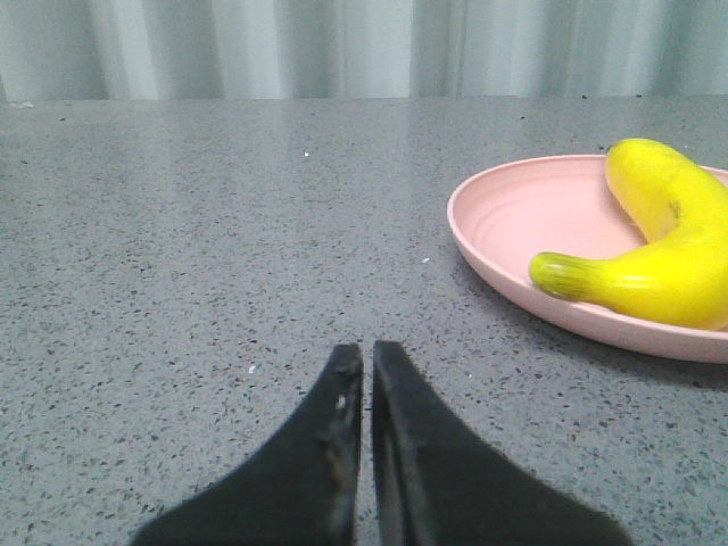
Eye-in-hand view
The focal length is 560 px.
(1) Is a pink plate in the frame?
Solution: Yes.
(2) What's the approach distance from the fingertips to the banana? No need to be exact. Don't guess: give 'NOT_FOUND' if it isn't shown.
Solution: 11cm.
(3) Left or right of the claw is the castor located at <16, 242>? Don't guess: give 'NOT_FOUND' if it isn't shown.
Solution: NOT_FOUND
